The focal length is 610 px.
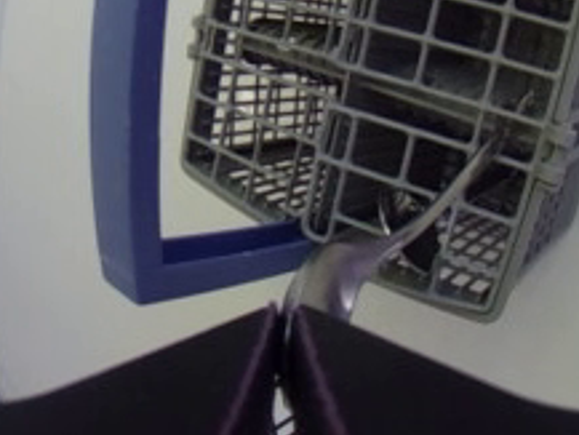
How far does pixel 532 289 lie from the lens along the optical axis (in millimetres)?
292

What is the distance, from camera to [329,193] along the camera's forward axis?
20.7cm

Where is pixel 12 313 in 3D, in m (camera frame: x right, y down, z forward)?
(-0.341, 0.124, 0.687)

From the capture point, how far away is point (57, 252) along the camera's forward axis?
58.0 centimetres

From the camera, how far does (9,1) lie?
57.0 cm

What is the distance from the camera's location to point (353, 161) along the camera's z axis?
20.3 centimetres

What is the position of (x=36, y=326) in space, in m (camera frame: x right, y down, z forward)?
(-0.289, 0.130, 0.645)

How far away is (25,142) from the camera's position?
1.923ft

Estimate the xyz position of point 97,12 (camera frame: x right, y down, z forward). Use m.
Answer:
(-0.042, -0.044, 0.121)

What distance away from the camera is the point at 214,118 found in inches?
9.76

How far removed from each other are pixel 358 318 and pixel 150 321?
0.683 feet

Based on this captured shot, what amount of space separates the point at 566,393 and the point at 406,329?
0.10m

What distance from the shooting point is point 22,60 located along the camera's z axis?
56.4cm

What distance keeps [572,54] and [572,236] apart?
142mm

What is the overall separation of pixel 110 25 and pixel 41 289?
1.849 feet

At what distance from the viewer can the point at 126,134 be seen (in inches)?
5.05
